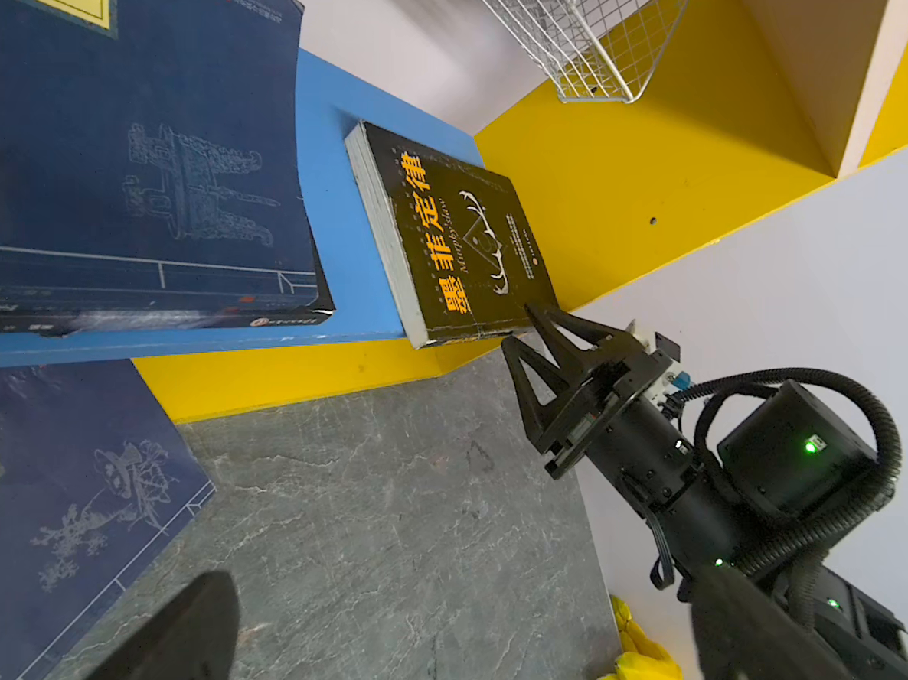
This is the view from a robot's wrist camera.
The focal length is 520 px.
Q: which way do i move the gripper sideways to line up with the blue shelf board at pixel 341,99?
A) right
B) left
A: B
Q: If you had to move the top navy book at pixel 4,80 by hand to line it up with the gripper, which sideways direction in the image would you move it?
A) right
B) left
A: A
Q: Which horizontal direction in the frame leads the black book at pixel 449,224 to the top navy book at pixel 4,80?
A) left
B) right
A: A
